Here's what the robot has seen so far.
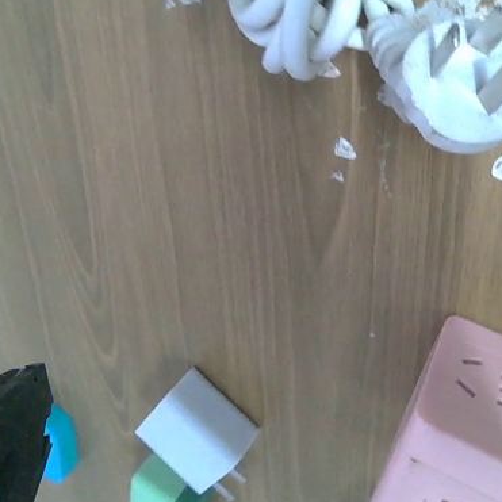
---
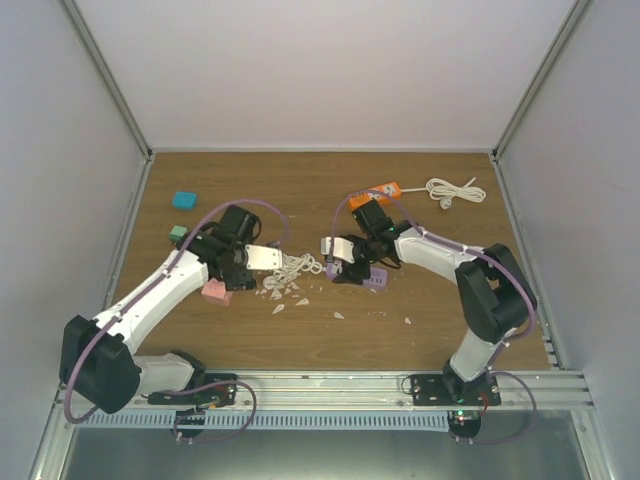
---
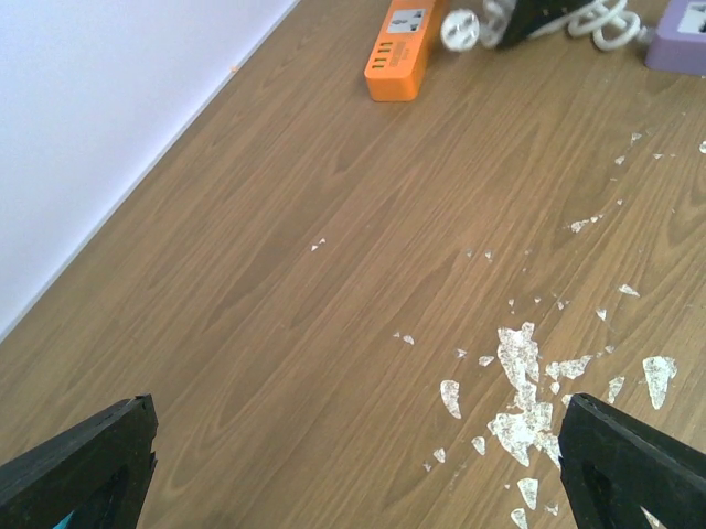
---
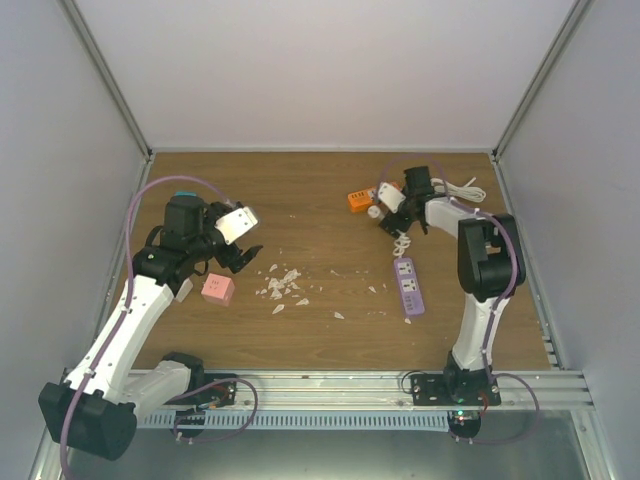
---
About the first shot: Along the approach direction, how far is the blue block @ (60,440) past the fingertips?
20.1 centimeters.
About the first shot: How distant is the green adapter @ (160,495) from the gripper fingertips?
27.1 centimeters.
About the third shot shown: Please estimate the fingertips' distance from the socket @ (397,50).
41.6 centimeters.
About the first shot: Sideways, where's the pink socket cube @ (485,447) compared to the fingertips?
5.6 centimeters to the right.
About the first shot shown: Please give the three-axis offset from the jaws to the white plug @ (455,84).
4.0 centimeters to the right / 4.3 centimeters up / 6.0 centimeters forward.
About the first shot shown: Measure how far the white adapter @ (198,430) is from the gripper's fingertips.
19.6 centimeters.
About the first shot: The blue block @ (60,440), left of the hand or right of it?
Left.
